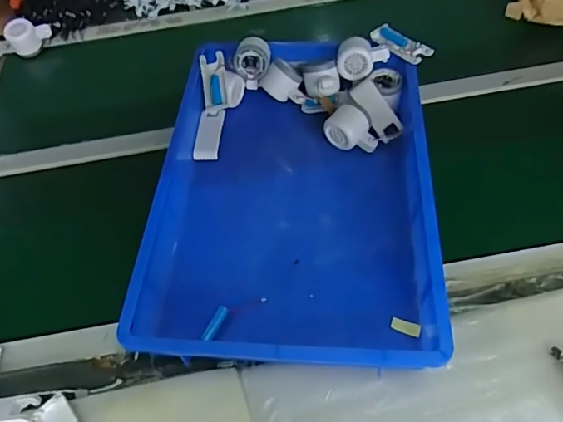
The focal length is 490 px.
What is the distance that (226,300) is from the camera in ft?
2.033

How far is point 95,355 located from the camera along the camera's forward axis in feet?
2.004

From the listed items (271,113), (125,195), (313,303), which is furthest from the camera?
(125,195)

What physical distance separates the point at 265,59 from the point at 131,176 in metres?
0.410

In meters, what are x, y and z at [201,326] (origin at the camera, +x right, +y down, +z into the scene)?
(-0.098, 0.143, 0.596)

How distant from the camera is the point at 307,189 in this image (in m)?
0.731

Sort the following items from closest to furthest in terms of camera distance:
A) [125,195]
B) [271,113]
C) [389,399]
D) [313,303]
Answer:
[389,399] < [313,303] < [271,113] < [125,195]

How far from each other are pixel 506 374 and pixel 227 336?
325mm

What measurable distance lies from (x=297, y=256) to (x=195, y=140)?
26.2 centimetres

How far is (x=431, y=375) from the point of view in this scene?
55.1cm

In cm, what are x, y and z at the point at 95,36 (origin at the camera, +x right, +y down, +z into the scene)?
(-38.9, -36.4, 100.7)

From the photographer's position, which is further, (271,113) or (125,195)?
(125,195)

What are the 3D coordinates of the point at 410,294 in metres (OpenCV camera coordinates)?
(0.162, 0.105, 0.613)

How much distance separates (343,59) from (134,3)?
1.769 ft

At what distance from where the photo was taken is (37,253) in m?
0.922

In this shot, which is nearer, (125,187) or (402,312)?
(402,312)

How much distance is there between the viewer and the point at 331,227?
2.250 ft

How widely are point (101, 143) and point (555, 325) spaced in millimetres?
728

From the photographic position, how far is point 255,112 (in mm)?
819

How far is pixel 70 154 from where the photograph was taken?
836 millimetres

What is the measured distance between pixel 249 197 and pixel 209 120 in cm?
16.9

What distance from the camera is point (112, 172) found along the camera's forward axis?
1.009 meters
